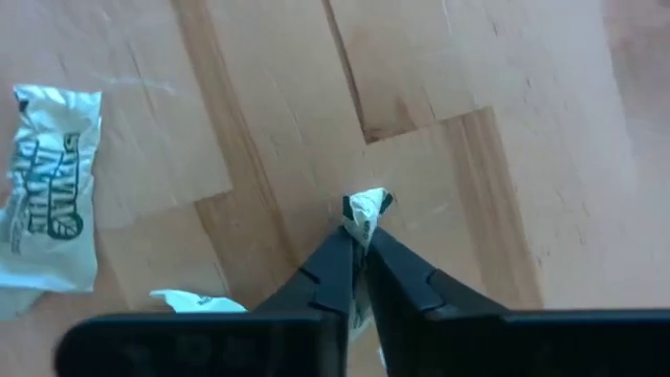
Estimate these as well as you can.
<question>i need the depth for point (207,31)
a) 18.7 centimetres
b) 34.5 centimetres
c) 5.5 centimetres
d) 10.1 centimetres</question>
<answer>d</answer>
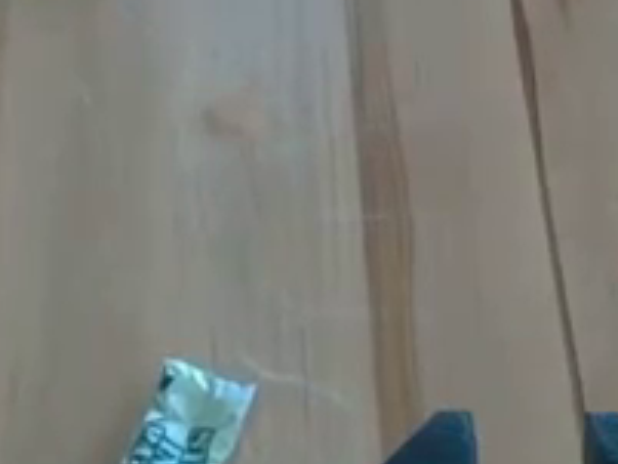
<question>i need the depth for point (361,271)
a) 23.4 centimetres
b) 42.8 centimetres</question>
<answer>a</answer>
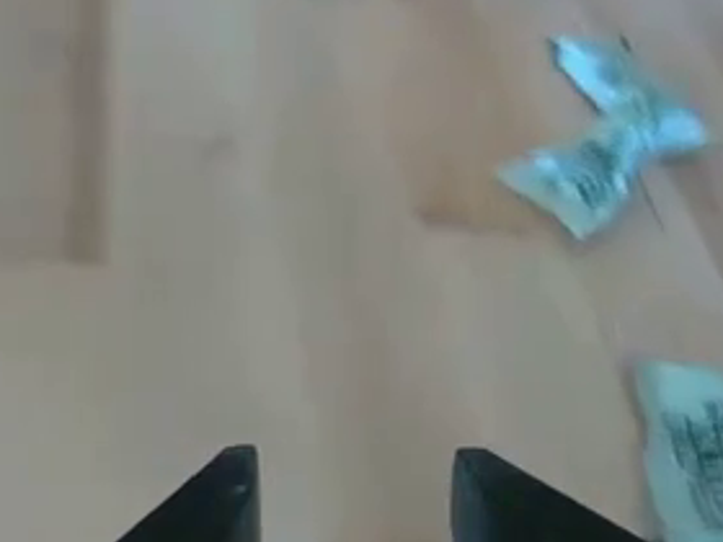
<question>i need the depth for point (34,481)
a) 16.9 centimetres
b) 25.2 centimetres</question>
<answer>a</answer>
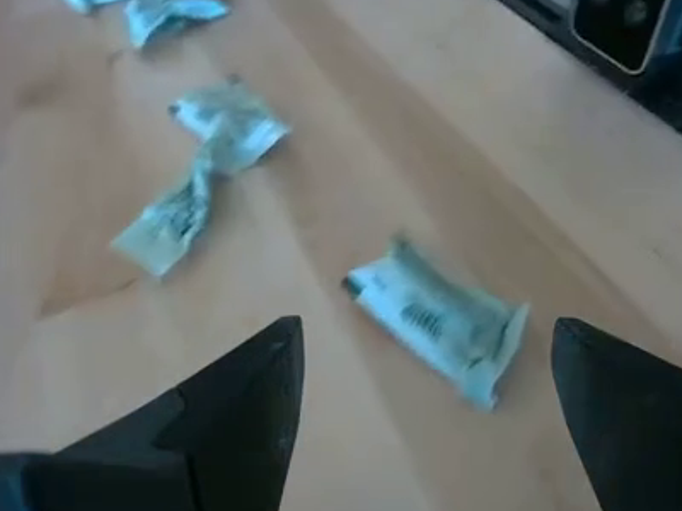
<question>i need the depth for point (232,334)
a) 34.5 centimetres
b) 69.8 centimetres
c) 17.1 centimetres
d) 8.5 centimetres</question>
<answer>c</answer>
